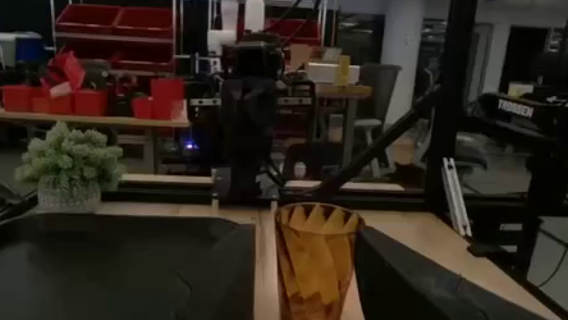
[INFO] true distance point (453, 86) to point (516, 295): 15.2 inches
[INFO] camera depth of point (251, 8): 87.5 inches
[INFO] Euclidean distance point (238, 279) to point (87, 122): 90.7 inches
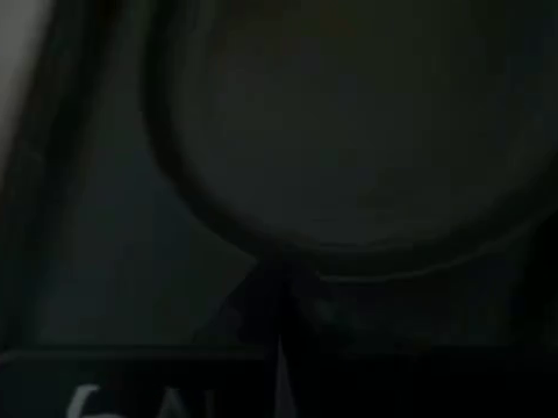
[INFO] true distance point (394, 129) to point (546, 119): 2.6 inches
[INFO] camera depth of point (273, 62): 8.9 inches
[INFO] Euclidean distance point (105, 184) to point (513, 119): 9.9 inches
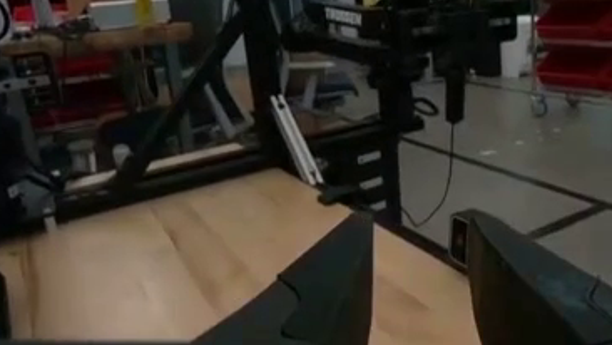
[INFO] true distance point (611, 265) to point (504, 245): 86.5 inches
[INFO] camera depth of point (504, 245): 3.3 inches
[INFO] Euclidean distance point (300, 208) to point (303, 185): 3.2 inches
